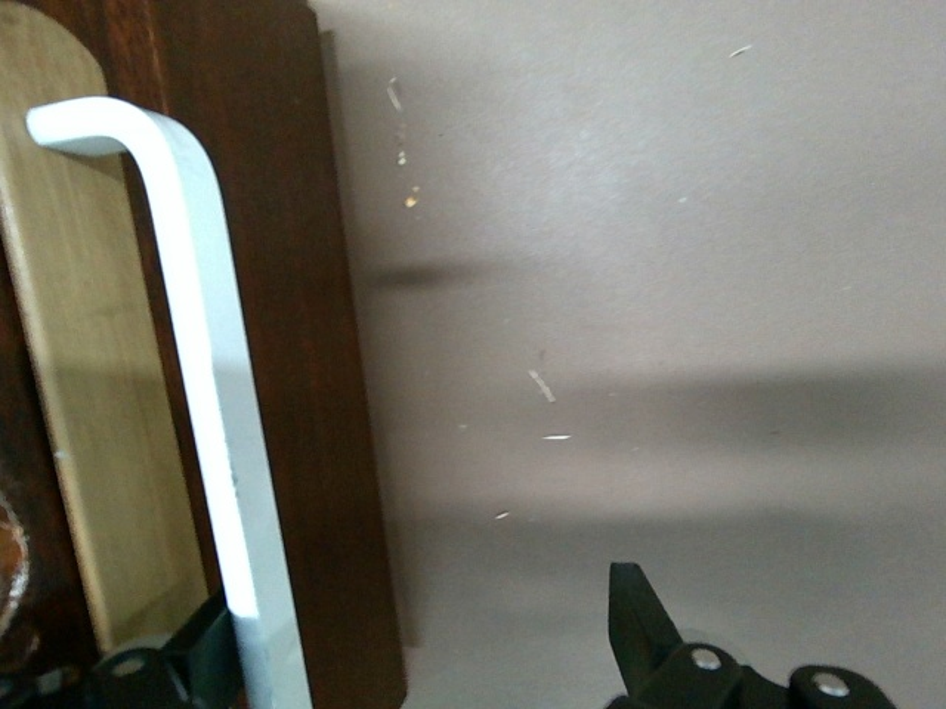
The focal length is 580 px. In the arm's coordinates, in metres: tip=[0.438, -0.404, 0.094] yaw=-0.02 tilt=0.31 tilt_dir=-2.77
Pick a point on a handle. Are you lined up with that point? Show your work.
Handle: at (96, 124)
Where the gripper would land: (519, 453)
Offset right in the picture ≈ -0.058 m
Offset up in the picture ≈ 0.120 m
Picture right, in the arm's axes = (cos(yaw), sin(yaw)) = (cos(-0.02), sin(-0.02)) = (1.000, -0.020)
Picture up, in the arm's axes = (-sin(yaw), cos(yaw)) = (0.020, 1.000)
Move = offset right × picture right + offset up × picture up = -0.058 × (1.000, -0.020) + 0.120 × (0.020, 1.000) = (-0.056, 0.121) m
New position = tip + move = (0.438, -0.404) + (-0.056, 0.121) = (0.382, -0.283) m
Distance to move = √((-0.056)² + 0.121²) = 0.133 m
Lined up (within 0.02 m)? 0.133 ≥ 0.02, so no
